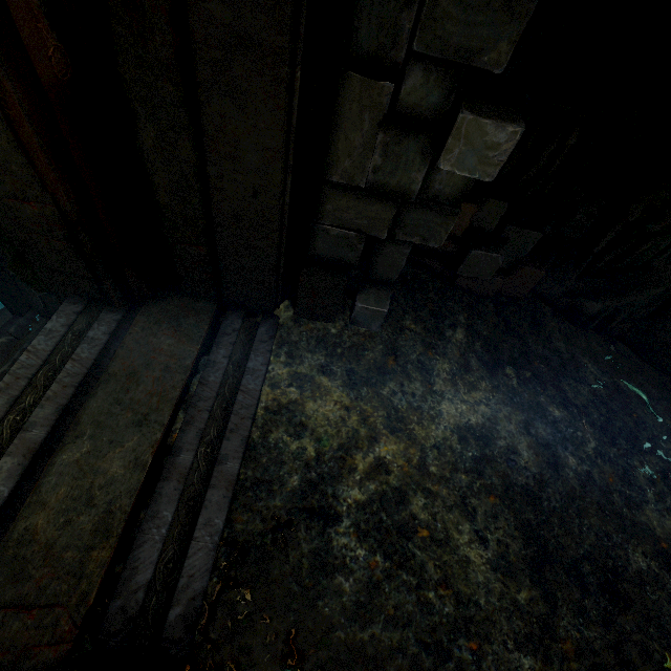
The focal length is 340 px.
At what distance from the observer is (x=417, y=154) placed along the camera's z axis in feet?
6.91

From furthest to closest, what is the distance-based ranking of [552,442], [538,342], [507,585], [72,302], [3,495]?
1. [538,342]
2. [552,442]
3. [72,302]
4. [507,585]
5. [3,495]

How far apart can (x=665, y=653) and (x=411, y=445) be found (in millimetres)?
2084

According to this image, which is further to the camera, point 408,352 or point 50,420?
point 408,352

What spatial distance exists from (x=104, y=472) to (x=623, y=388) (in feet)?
16.5

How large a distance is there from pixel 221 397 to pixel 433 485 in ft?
5.90

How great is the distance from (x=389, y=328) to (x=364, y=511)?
1.61 metres

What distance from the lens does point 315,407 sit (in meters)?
2.83

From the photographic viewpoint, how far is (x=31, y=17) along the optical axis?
4.88 ft

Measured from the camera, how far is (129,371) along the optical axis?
259cm

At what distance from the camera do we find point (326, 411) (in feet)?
9.27

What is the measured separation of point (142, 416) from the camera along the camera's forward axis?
2426 mm

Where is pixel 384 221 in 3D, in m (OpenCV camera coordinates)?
(0.37, -0.86, 2.54)

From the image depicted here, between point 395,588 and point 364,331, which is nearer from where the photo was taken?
point 395,588

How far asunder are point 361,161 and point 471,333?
2.17 metres

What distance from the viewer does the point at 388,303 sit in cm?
305

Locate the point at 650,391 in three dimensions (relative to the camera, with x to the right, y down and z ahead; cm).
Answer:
(363, 65, 387)

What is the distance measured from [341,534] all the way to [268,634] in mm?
667

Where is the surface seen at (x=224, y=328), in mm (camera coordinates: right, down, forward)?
(-987, -61, 2994)

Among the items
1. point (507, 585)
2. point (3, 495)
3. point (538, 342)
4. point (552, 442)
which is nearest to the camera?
point (3, 495)

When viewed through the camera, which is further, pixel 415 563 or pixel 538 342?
pixel 538 342

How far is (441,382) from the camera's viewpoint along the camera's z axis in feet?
10.6

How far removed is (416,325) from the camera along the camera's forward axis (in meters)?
3.38
